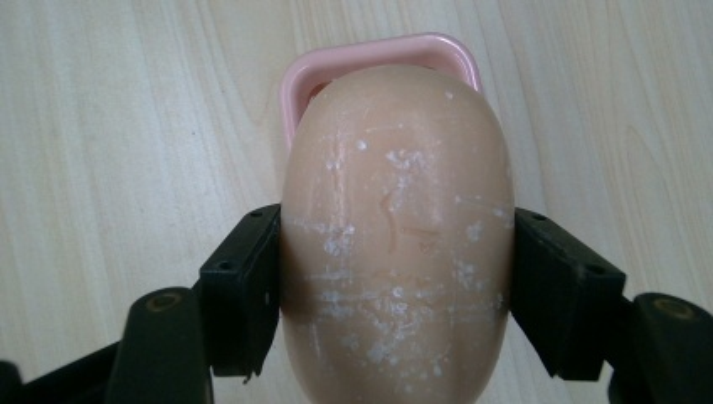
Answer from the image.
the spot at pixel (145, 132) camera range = 183 mm.
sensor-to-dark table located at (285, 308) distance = Not visible.
